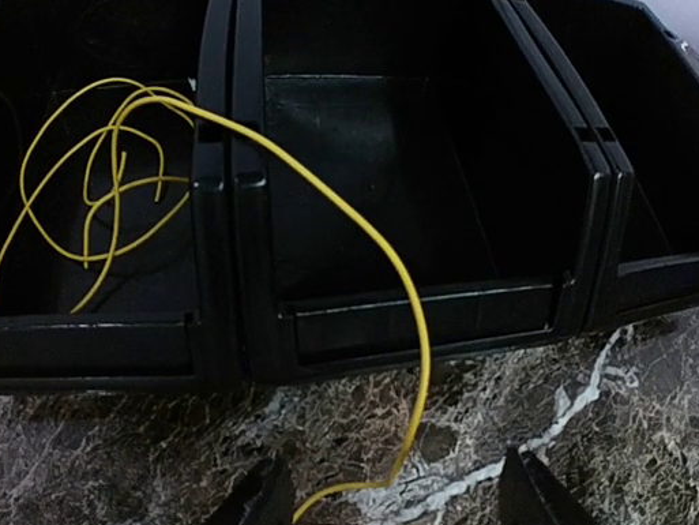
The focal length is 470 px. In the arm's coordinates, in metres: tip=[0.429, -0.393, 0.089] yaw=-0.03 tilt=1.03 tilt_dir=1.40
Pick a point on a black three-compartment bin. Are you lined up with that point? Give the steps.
Black three-compartment bin: pixel (556, 194)
Where the gripper would land if lowered vertically: (354, 491)
Offset right in the picture ≈ 0.061 m
Offset up in the picture ≈ 0.093 m
Picture right, in the arm's axes = (cos(yaw), sin(yaw)) = (cos(-0.03), sin(-0.03)) = (1.000, -0.030)
Picture up, in the arm's axes = (-sin(yaw), cos(yaw)) = (0.030, 1.000)
Move = offset right × picture right + offset up × picture up = 0.061 × (1.000, -0.030) + 0.093 × (0.030, 1.000) = (0.064, 0.091) m
Target = tip + move = (0.429, -0.393) + (0.064, 0.091) = (0.493, -0.302) m
Length of the move = √(0.064² + 0.091²) = 0.111 m
Lined up (within 0.02 m)? 0.111 ≥ 0.02, so no
